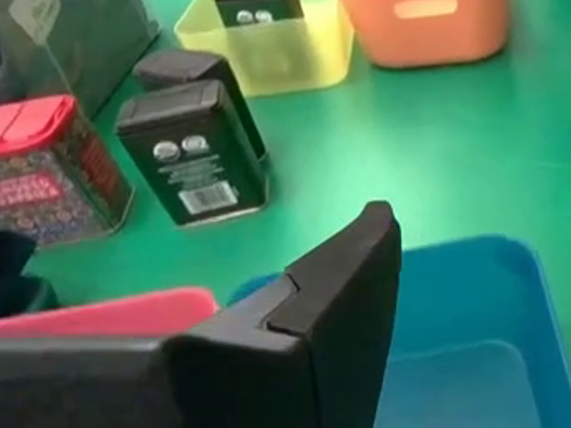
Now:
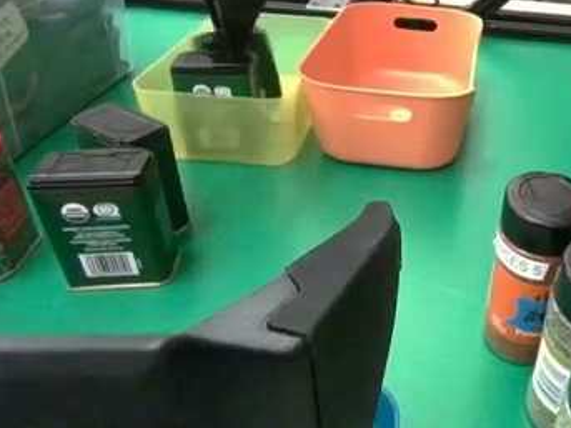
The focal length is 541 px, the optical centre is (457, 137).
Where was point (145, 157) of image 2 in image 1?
[216, 86]
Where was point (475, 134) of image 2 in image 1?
[518, 16]
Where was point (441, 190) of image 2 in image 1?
[499, 76]
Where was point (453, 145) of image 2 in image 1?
[502, 29]
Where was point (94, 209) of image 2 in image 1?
[182, 144]
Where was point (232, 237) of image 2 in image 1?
[310, 156]
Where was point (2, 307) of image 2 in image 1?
[123, 254]
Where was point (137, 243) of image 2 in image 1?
[230, 171]
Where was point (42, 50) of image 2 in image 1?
[77, 19]
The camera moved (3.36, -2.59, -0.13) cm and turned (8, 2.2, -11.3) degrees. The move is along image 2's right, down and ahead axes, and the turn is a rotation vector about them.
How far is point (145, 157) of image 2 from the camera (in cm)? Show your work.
In image 1: (216, 86)
Lens distortion: small
Without the rotation = (216, 86) rotated by (-8, -2.2, 11.3) degrees = (201, 112)
Disparity in x = 201 − 145 = 56 px
Pixels from centre = 201 − 457 = -256 px
Depth = (focal length × move right − pixels from centre × move ahead) ÷ disparity = (541 × 3.36 − (-256) × (-0.13)) ÷ 56 = (1817.76 − 33.28) ÷ 56 = 1784.48 ÷ 56 = 31.9 cm
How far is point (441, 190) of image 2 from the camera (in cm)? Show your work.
In image 1: (499, 76)
Lens distortion: small
Without the rotation = (499, 76) rotated by (-8, -2.2, 11.3) degrees = (482, 159)
Disparity in x = 482 − 441 = 41 px
Pixels from centre = 482 − 457 = 25 px
Depth = (focal length × move right − pixels from centre × move ahead) ÷ disparity = (541 × 3.36 − 25 × (-0.13)) ÷ 41 = (1817.76 − (-3.25)) ÷ 41 = 1821.01 ÷ 41 = 44.4 cm
